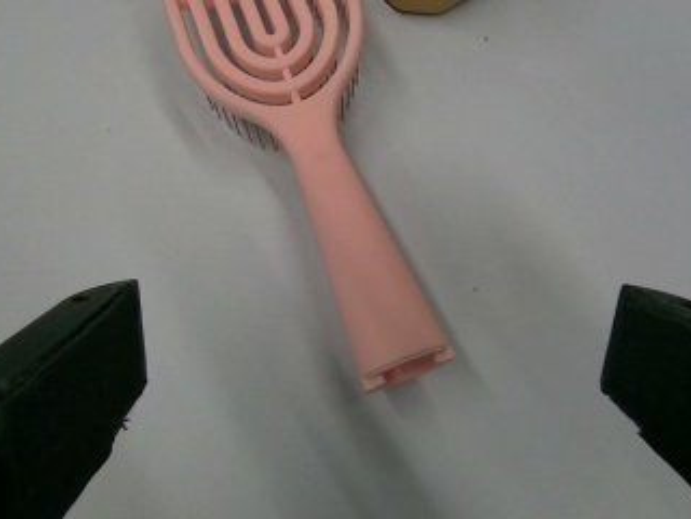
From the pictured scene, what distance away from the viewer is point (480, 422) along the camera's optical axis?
0.554 ft

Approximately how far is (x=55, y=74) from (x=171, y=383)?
0.494ft

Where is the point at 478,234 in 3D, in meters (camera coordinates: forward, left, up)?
(0.194, -0.054, 0.010)

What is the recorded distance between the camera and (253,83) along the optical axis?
0.574 feet

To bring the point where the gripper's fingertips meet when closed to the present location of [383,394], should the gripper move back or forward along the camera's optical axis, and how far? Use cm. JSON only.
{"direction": "forward", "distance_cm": 5.7}

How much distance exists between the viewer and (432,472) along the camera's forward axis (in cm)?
16.2

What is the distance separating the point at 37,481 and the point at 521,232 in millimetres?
182

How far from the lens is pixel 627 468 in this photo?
16.8 centimetres

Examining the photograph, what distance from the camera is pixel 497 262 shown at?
191mm

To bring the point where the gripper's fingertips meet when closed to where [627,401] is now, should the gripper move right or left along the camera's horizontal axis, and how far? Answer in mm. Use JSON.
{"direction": "right", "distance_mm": 47}

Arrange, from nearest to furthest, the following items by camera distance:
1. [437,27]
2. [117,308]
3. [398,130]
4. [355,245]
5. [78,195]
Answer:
[117,308], [355,245], [78,195], [398,130], [437,27]

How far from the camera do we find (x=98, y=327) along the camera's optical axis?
0.072 metres

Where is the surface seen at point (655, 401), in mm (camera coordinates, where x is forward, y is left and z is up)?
(81, -52, -24)

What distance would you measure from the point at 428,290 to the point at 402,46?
12.2 centimetres

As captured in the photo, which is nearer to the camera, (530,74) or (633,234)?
(633,234)

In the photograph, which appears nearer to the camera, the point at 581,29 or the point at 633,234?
the point at 633,234

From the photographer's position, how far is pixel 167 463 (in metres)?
0.155

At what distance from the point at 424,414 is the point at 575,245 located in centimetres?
9.4

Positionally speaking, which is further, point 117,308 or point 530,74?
point 530,74

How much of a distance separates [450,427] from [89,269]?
0.146 meters

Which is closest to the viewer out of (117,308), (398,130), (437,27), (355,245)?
(117,308)

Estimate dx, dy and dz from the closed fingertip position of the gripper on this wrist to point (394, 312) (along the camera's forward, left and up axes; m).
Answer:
(0.030, -0.011, -0.009)

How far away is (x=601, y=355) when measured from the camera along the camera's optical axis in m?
0.181

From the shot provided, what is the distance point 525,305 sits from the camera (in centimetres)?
18.6

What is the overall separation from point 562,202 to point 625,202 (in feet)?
0.091

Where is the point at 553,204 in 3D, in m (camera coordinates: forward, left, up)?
(0.202, -0.088, 0.023)

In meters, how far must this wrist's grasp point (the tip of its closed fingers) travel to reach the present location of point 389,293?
0.034
